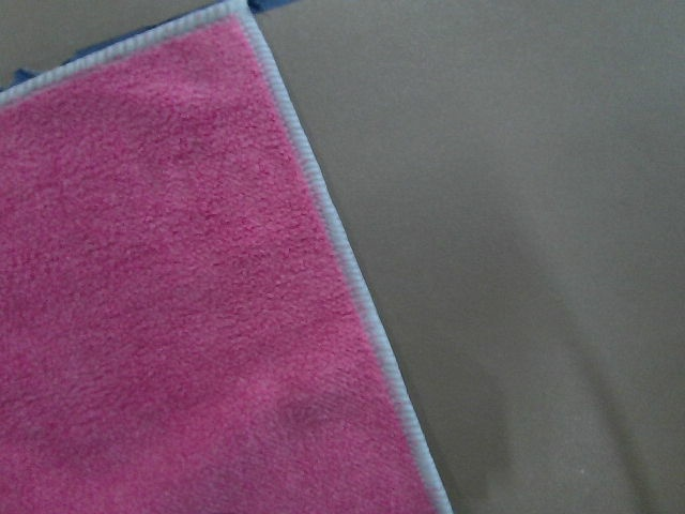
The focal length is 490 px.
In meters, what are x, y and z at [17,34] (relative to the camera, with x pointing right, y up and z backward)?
(-0.128, 0.086, -0.193)

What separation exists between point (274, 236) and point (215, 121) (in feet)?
0.16

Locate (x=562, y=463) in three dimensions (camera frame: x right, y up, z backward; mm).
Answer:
(77, -74, -175)

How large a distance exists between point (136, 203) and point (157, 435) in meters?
0.09

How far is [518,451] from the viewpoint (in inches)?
6.93

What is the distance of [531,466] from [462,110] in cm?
13.1

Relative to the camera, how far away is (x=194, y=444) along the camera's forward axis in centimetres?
17.8

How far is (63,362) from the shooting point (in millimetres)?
182

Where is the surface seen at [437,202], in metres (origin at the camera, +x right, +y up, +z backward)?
(0.034, 0.019, -0.182)

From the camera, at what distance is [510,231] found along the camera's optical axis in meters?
0.18

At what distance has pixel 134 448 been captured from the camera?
7.07 inches

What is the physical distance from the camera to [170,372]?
18.1 centimetres

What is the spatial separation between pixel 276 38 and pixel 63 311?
5.10 inches

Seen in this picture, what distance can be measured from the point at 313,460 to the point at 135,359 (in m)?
0.07

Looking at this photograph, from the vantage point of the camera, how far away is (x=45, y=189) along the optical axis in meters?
0.19

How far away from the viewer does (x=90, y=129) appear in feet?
0.62

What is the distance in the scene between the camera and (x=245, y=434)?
0.18 meters

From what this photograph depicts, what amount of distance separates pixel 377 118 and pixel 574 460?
0.467 feet
